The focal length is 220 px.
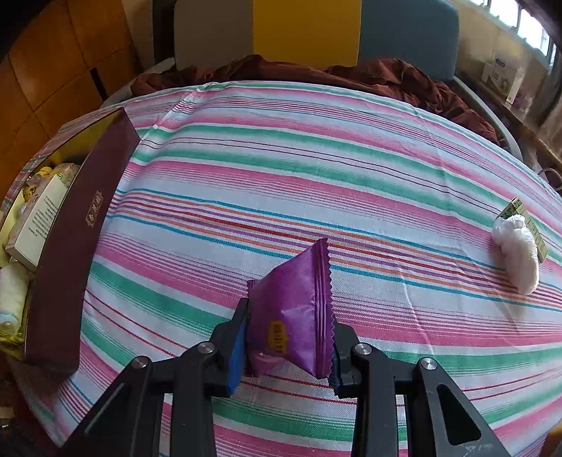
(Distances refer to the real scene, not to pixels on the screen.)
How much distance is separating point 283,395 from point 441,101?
616 mm

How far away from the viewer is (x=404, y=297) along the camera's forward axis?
0.400 feet

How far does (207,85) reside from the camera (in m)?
0.317

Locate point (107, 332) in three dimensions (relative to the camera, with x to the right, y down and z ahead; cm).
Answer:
(-11.9, 6.7, 10.7)

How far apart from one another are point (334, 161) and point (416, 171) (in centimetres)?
8.3

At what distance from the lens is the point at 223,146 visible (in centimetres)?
20.4

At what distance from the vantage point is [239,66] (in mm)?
315

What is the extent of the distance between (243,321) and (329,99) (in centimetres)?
28.0

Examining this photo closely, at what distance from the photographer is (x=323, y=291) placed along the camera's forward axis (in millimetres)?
86

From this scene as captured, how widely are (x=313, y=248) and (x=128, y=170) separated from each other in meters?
0.224

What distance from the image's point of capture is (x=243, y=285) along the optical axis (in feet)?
0.425

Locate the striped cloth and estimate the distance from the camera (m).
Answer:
[321, 174], 0.179 m

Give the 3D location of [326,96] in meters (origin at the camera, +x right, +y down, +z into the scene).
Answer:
(0.060, -0.179, 0.262)

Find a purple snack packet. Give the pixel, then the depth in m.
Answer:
[295,320], 0.080 m

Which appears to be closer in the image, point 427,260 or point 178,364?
point 178,364

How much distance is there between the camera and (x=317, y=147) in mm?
200

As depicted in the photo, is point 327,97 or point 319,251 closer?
point 319,251

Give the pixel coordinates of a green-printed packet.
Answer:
(517, 209)

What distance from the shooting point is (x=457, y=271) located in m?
0.129

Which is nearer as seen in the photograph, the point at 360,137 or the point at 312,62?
the point at 360,137
